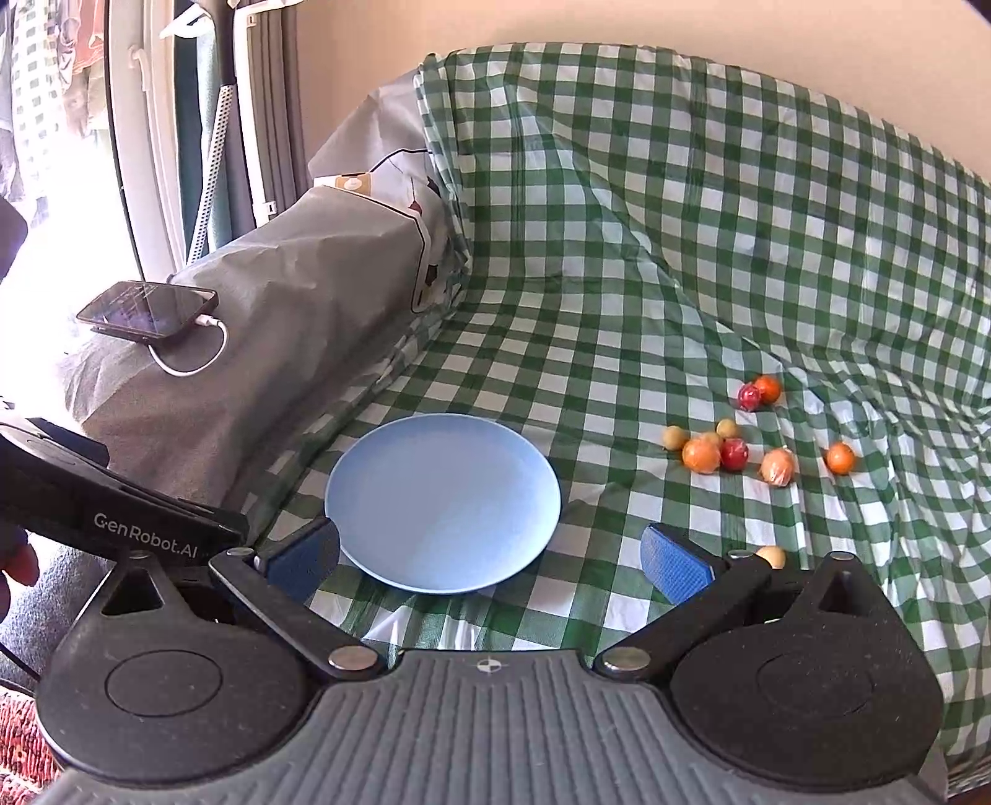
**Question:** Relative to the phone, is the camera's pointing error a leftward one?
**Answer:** no

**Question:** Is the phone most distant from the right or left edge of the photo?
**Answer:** right

